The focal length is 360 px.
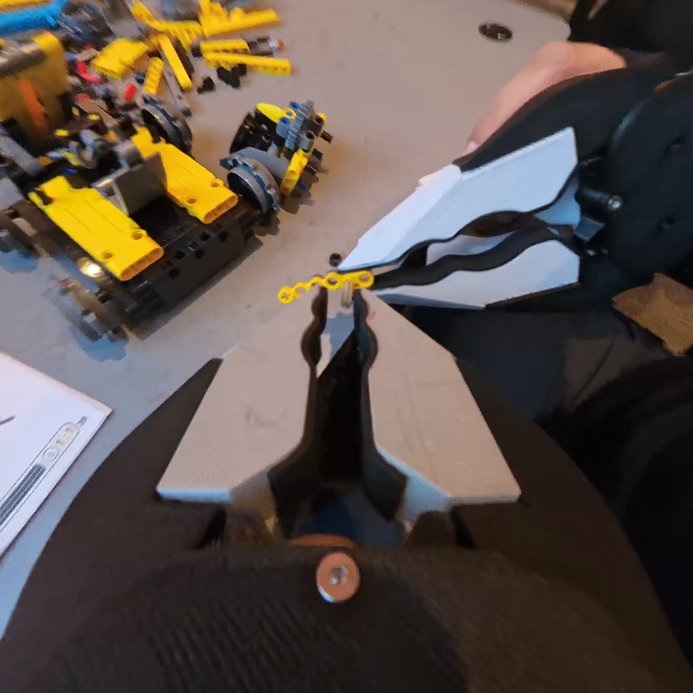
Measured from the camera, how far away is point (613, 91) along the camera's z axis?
0.121 metres

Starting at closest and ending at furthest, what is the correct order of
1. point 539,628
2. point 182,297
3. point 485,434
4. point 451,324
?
1. point 539,628
2. point 485,434
3. point 182,297
4. point 451,324

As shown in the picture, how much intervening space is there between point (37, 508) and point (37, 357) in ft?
0.238

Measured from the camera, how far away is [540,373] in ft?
0.966

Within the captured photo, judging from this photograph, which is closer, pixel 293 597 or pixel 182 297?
pixel 293 597

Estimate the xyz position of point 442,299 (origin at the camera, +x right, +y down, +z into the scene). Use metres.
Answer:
(0.043, -0.022, 0.163)

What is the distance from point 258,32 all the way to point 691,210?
0.365 metres

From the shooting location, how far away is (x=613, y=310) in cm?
35.8

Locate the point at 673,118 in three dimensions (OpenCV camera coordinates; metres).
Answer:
(0.114, -0.080, 0.123)

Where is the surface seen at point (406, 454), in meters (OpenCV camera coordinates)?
(0.012, 0.021, 0.072)

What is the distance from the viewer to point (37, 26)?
287 millimetres

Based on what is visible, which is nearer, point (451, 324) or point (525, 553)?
point (525, 553)

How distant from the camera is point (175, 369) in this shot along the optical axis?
18.6 cm

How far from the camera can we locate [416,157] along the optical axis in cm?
26.6

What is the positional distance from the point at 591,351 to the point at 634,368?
37 millimetres

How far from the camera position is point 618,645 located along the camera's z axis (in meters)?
0.049

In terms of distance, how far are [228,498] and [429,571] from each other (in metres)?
0.035

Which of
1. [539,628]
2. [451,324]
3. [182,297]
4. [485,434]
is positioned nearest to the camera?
[539,628]

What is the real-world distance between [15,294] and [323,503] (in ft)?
0.659

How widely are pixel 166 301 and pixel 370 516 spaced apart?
6.11 inches

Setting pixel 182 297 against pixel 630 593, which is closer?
pixel 630 593

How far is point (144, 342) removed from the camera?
19.0cm

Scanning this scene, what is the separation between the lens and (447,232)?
147mm
